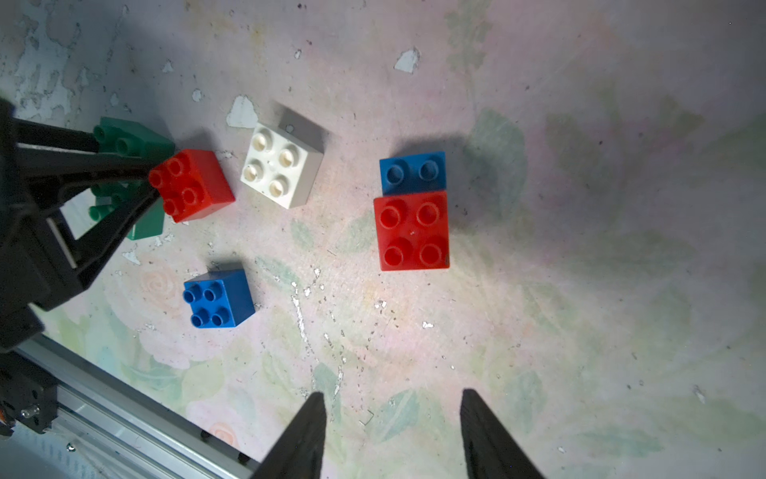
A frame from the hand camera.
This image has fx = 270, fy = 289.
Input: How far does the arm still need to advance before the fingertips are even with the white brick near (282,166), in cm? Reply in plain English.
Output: Looking down the gripper's axis, the fingertips are behind the white brick near (282,166) by 8.1 centimeters.
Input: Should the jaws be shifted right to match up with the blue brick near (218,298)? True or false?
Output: false
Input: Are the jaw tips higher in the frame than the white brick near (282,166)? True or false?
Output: False.
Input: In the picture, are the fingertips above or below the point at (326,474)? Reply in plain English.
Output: In the picture, the fingertips are above the point at (326,474).
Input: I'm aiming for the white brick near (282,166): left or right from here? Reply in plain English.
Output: In the photo, the white brick near (282,166) is found to the left of the gripper.
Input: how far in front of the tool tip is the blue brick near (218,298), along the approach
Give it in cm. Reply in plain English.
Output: Along where the gripper points, the separation between its tips and the blue brick near (218,298) is 7.7 centimeters.
